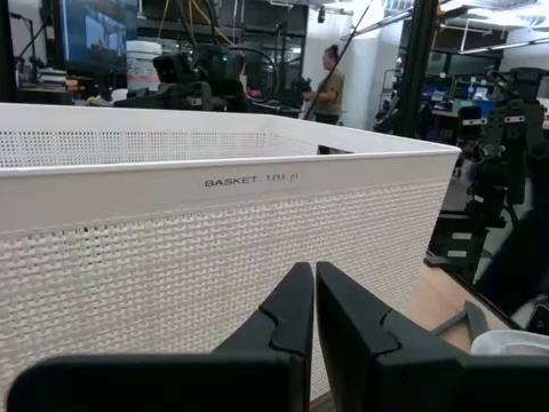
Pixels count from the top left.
(1) Is the spot at (148, 303) less than 10in from the camera?
Solution: yes
(2) Please give distance of the spot at (148, 303) from the spot at (130, 144).
Solution: About 11.9in.
(3) Of the spot at (510, 21) and the spot at (334, 377), which sits deeper in the scene?
Solution: Probably the spot at (510, 21).
(4) The spot at (149, 152) is further than the spot at (17, 261) by how much?
Solution: Close to 12.3in.
(5) How much distance separates the camera from the spot at (29, 307)?
Solution: Estimated at 5.8in.
